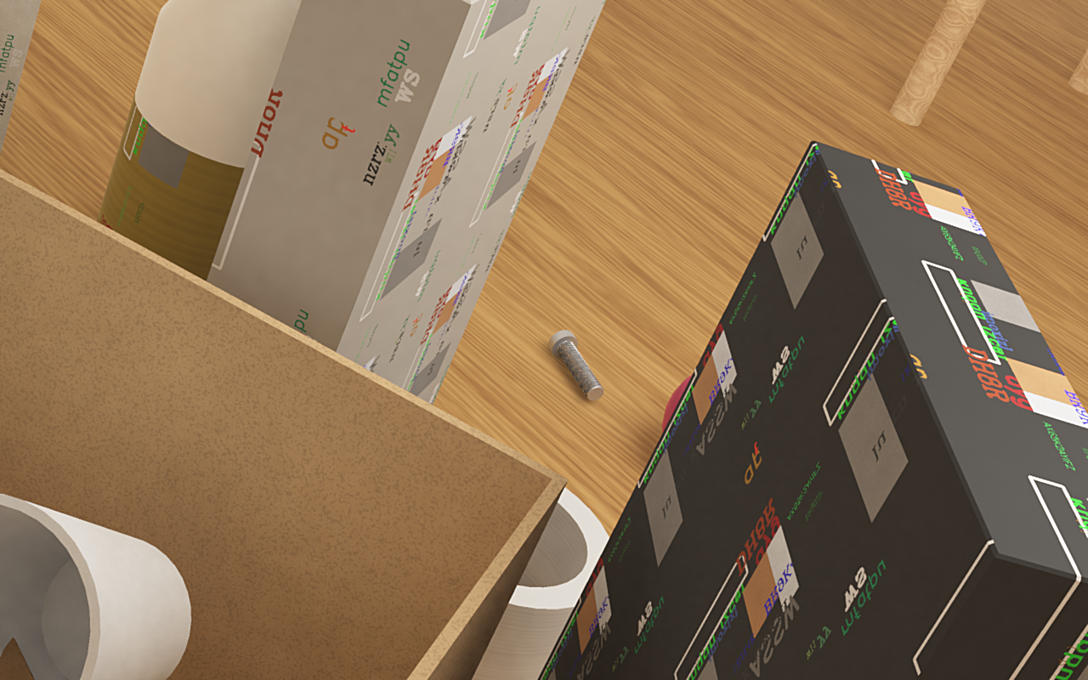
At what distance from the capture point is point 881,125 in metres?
1.54

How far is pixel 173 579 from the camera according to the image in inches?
22.54

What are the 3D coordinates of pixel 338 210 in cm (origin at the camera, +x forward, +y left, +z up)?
(60.9, 6.8, 4.3)

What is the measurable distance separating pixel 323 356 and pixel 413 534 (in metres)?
0.07

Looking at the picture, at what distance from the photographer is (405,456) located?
603 millimetres

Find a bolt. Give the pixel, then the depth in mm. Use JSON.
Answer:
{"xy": [575, 363], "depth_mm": 988}

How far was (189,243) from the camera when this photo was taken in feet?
2.43

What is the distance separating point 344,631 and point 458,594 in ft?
0.16

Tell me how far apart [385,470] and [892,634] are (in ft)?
0.75

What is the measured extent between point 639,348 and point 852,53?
2.343 feet

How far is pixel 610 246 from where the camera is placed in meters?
1.15

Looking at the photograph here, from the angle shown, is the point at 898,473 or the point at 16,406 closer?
the point at 898,473

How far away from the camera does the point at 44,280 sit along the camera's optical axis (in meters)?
0.62

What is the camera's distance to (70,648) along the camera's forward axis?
1.916ft

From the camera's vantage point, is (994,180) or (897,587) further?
(994,180)

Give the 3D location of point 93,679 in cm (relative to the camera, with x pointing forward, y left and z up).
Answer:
(49.7, 12.2, -9.2)

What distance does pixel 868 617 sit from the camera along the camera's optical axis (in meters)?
0.43

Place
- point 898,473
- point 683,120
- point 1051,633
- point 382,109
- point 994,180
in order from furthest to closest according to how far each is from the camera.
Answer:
point 994,180
point 683,120
point 382,109
point 898,473
point 1051,633
